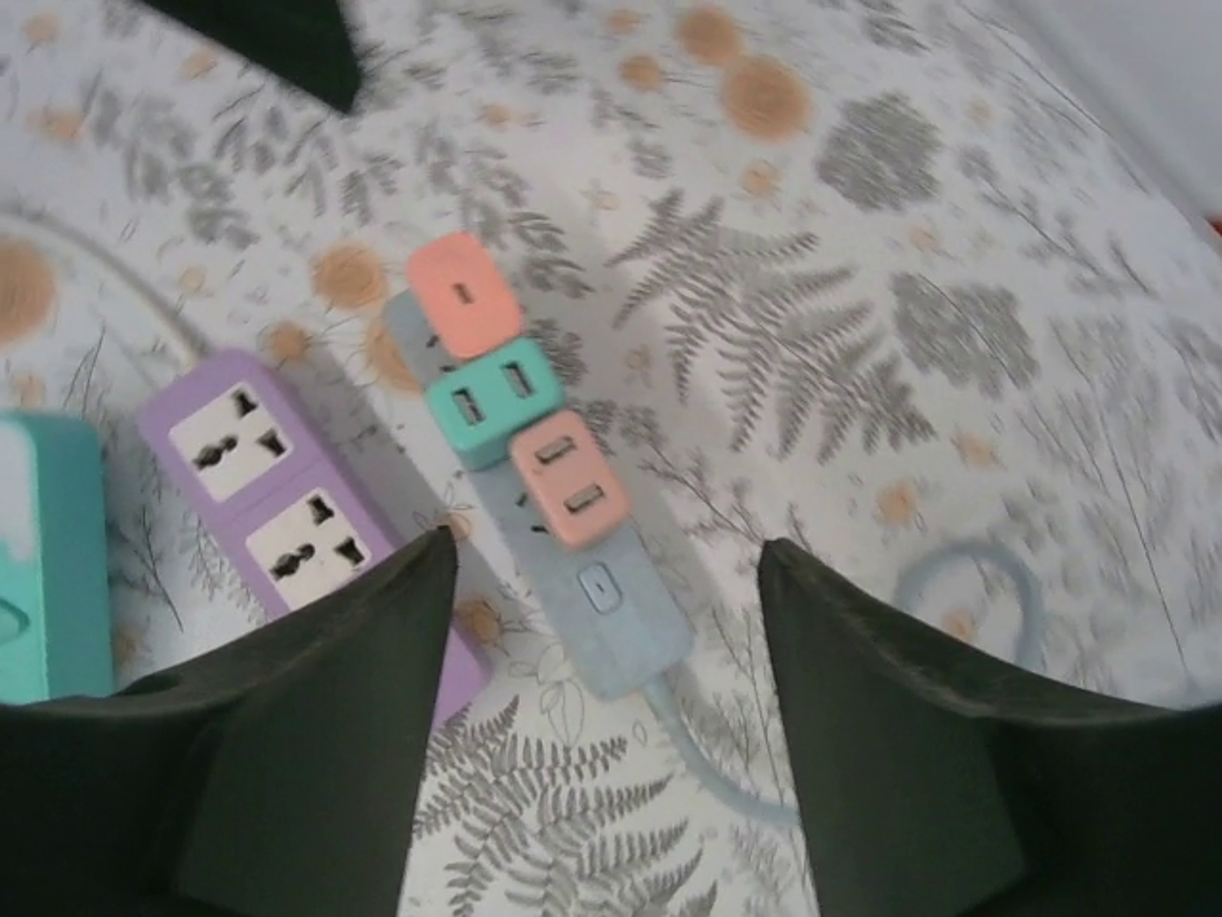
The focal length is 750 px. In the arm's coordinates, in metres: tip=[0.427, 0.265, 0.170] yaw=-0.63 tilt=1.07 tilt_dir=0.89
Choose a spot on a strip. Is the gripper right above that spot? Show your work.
Strip: at (610, 593)
Spot straight below the gripper: (581, 579)
Offset right in the image ≈ 0.011 m
Offset up in the image ≈ -0.005 m
Image right, in the arm's axes = (cos(yaw), sin(yaw)) = (cos(-0.63), sin(-0.63)) = (0.808, -0.589)
Image up, in the arm's axes = (-sin(yaw), cos(yaw)) = (0.589, 0.808)
Move = offset right × image right + offset up × image up = 0.011 × (0.808, -0.589) + (-0.005) × (0.589, 0.808) = (0.006, -0.011) m
Goal = tip + move = (0.427, 0.265) + (0.006, -0.011) = (0.433, 0.254) m
Length of the move = √(0.006² + (-0.011)²) = 0.013 m
Lined up (within 0.02 m)? 0.013 < 0.02, so yes
